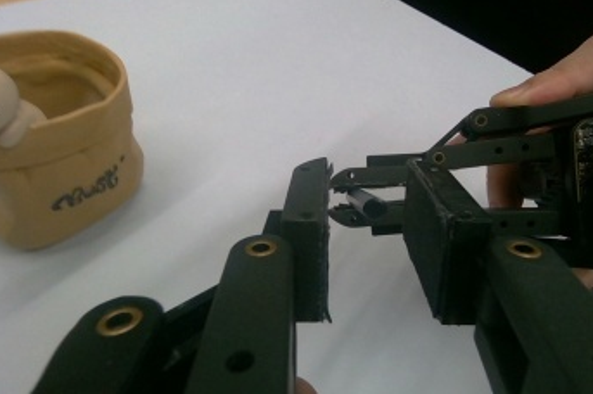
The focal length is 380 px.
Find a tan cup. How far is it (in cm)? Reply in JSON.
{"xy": [45, 185], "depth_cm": 16.2}
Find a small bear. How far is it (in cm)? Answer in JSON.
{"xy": [0, 114], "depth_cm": 12.9}
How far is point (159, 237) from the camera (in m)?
0.21
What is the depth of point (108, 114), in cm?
16.7
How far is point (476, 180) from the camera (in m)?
0.32
